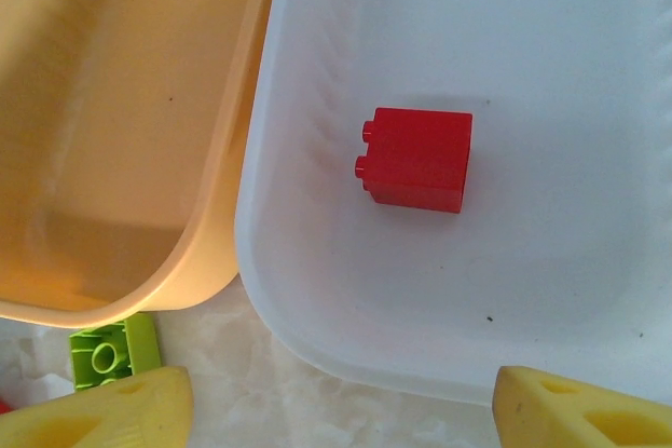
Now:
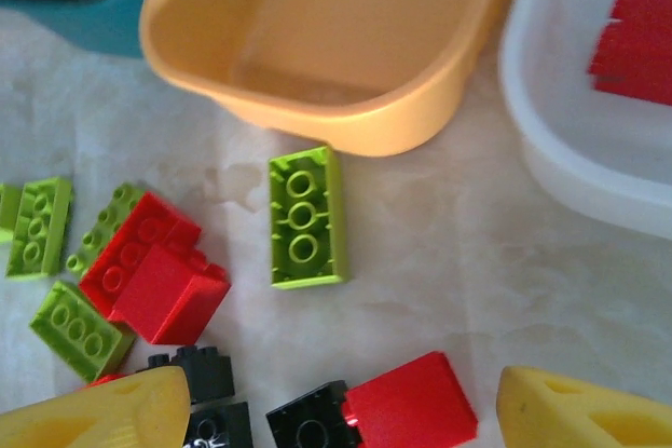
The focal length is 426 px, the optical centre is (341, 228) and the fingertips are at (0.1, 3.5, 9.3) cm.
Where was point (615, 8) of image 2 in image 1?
[364, 134]
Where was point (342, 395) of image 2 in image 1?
out of view
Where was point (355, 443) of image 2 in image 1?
out of view
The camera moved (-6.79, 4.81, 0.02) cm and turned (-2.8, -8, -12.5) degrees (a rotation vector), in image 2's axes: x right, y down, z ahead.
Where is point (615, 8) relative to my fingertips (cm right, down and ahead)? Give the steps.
Same point in image 1: (364, 134)
Lens distortion: small
Without the rotation = (364, 134) rotated by (2.8, 8, 12.5) degrees = (448, 124)
Disparity in x = 448 - 615 = -167 px
Pixels from centre = 448 - 341 = 107 px
Depth = (focal length · move right - pixels from centre · move ahead) / disparity = (426 · (-6.79) - 107 · 0.02) / (-167) = (-2892.54 - 2.14) / (-167) = -2894.68 / (-167) = 17.3 cm
Right of the camera ≈ 11.3 cm
Down from the camera ≈ -9.1 cm
From the fingertips = (right, down, depth) - fingertips = (11.3, -9.1, 17.3) - (0.1, 3.5, 9.3) = (11.2, -12.6, 8.0) cm
Would the fingertips close on that exact spot? no
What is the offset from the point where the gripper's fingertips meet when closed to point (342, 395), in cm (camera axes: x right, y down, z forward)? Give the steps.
Same point in image 1: out of view, so can't triangulate
Depth ≈ 17.6 cm
Right of the camera = (x - centre x) · depth / focal length = (342 - 341) · 17.6 / 426 = 0.0 cm
Down from the camera = (y - centre y) · depth / focal length = (395 - 228) · 17.6 / 426 = 6.9 cm
From the fingertips = (right, down, depth) - fingertips = (0.0, 6.9, 17.6) - (0.1, 3.5, 9.3) = (-0.1, 3.4, 8.3) cm
Would the fingertips close on that exact spot? no
